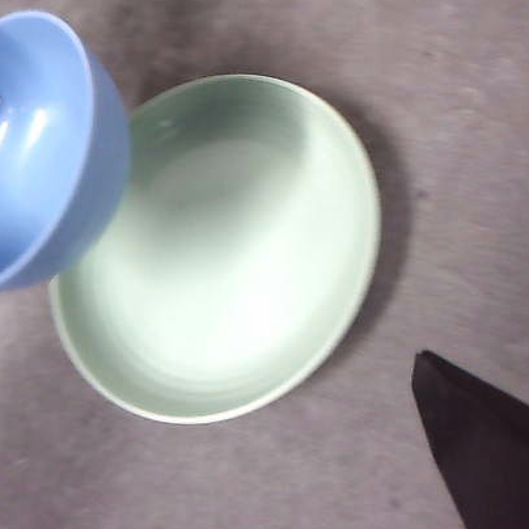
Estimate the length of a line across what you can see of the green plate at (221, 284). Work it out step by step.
Actual span ~ 19.4 cm
Edges: (146, 416), (305, 89)
Span in pixels = sqrt((305 - 146)**2 + (416 - 89)**2) = 364 px
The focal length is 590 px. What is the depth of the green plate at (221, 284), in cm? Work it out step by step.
Depth = focal length * actual span / span in pixels = 590 * 19.4 / 364 = 31.4 cm
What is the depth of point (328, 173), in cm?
32.1
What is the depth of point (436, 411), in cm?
11.0
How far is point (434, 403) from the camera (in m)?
0.112
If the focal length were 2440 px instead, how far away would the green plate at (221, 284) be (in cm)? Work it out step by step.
Depth = focal length * actual span / span in pixels = 2440 * 19.4 / 364 = 130.0 cm
